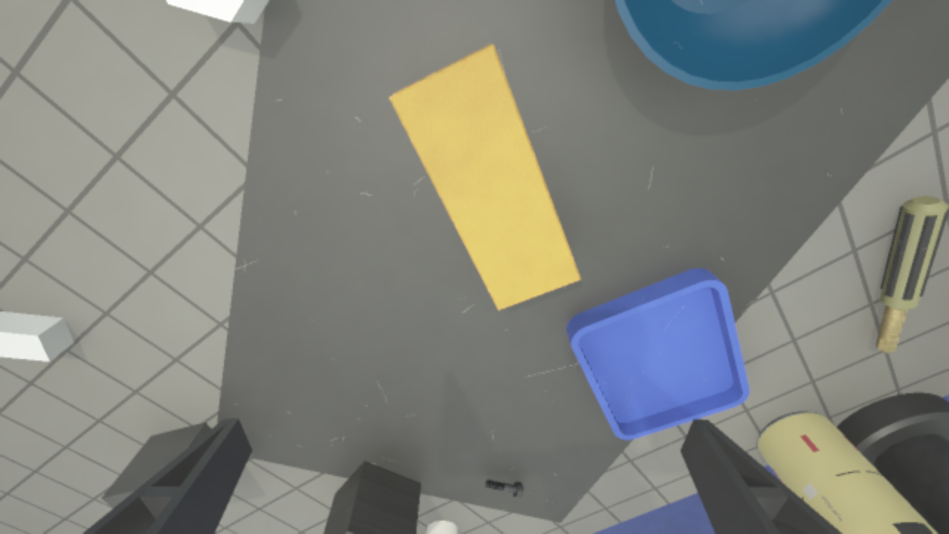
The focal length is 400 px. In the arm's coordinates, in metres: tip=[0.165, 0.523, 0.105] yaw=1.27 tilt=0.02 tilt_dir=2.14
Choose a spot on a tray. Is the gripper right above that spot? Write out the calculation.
Tray: pixel (662, 353)
Where the gripper would land: (466, 241)
Gap right in the picture ≈ 0.128 m
Gap up in the picture ≈ -0.094 m
Picture right, in the arm's axes = (cos(yaw), sin(yaw)) = (cos(1.27), sin(1.27)) = (0.296, 0.955)
Picture up, in the arm's axes = (-sin(yaw), cos(yaw)) = (-0.955, 0.296)
Move = gap right × picture right + gap up × picture up = 0.128 × (0.296, 0.955) + (-0.094) × (-0.955, 0.296) = (0.128, 0.094) m
Goal = tip + move = (0.165, 0.523) + (0.128, 0.094) = (0.293, 0.617) m
Distance to move = √(0.128² + 0.094²) = 0.159 m
Lined up (within 0.02 m)? 0.159 ≥ 0.02, so no
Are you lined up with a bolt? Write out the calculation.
Bolt: pixel (509, 487)
Where the gripper would land: (466, 241)
Gap right in the picture ≈ 0.033 m
Gap up in the picture ≈ -0.232 m
Picture right, in the arm's axes = (cos(yaw), sin(yaw)) = (cos(1.27), sin(1.27)) = (0.296, 0.955)
Picture up, in the arm's axes = (-sin(yaw), cos(yaw)) = (-0.955, 0.296)
Move = gap right × picture right + gap up × picture up = 0.033 × (0.296, 0.955) + (-0.232) × (-0.955, 0.296) = (0.231, -0.037) m
Goal = tip + move = (0.165, 0.523) + (0.231, -0.037) = (0.396, 0.486) m
Distance to move = √(0.231² + (-0.037)²) = 0.234 m
Lined up (within 0.02 m)? 0.234 ≥ 0.02, so no
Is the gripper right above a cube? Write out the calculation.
Cube: pixel (375, 503)
Where the gripper would land: (466, 241)
Gap right in the picture ≈ -0.069 m
Gap up in the picture ≈ -0.214 m
Picture right, in the arm's axes = (cos(yaw), sin(yaw)) = (cos(1.27), sin(1.27)) = (0.296, 0.955)
Picture up, in the arm's axes = (-sin(yaw), cos(yaw)) = (-0.955, 0.296)
Move = gap right × picture right + gap up × picture up = -0.069 × (0.296, 0.955) + (-0.214) × (-0.955, 0.296) = (0.184, -0.129) m
Goal = tip + move = (0.165, 0.523) + (0.184, -0.129) = (0.349, 0.394) m
Distance to move = √(0.184² + (-0.129)²) = 0.225 m
Lined up (within 0.02 m)? 0.225 ≥ 0.02, so no
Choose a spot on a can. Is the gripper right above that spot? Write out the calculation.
Can: pixel (835, 476)
Where the gripper would land: (466, 241)
Gap right in the picture ≈ 0.234 m
Gap up in the picture ≈ -0.156 m
Picture right, in the arm's axes = (cos(yaw), sin(yaw)) = (cos(1.27), sin(1.27)) = (0.296, 0.955)
Picture up, in the arm's axes = (-sin(yaw), cos(yaw)) = (-0.955, 0.296)
Move = gap right × picture right + gap up × picture up = 0.234 × (0.296, 0.955) + (-0.156) × (-0.955, 0.296) = (0.218, 0.177) m
Goal = tip + move = (0.165, 0.523) + (0.218, 0.177) = (0.383, 0.700) m
Distance to move = √(0.218² + 0.177²) = 0.281 m
Lined up (within 0.02 m)? 0.281 ≥ 0.02, so no
